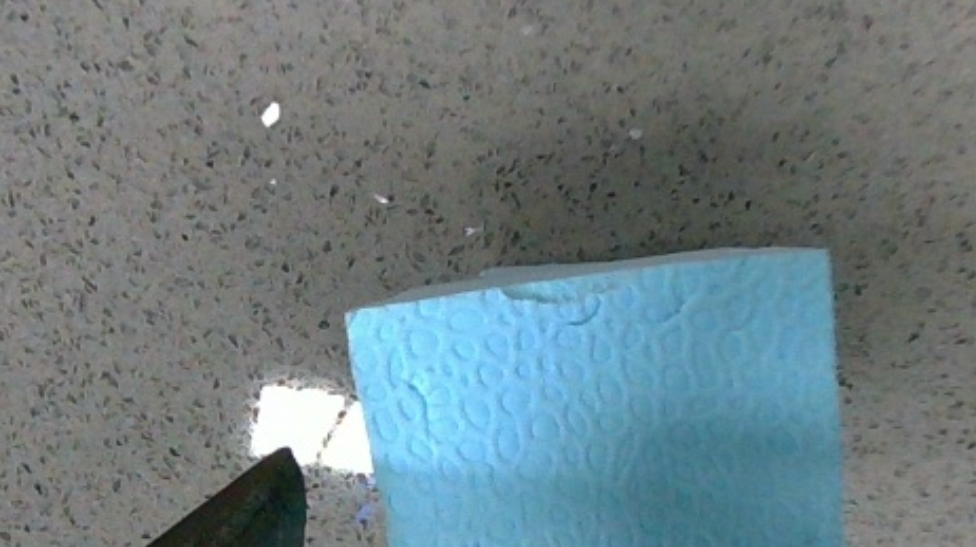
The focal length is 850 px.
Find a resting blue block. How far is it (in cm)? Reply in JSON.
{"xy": [607, 440], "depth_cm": 10.1}
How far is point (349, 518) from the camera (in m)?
0.215
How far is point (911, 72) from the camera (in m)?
0.216
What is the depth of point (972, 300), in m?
0.223
